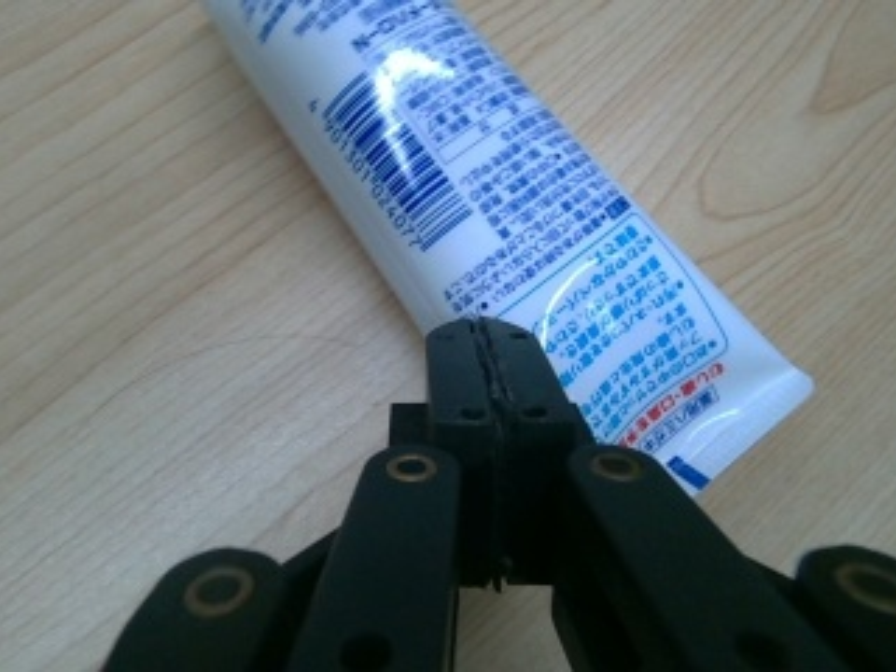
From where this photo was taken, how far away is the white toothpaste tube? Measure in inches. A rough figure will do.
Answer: Estimated at 4 inches.
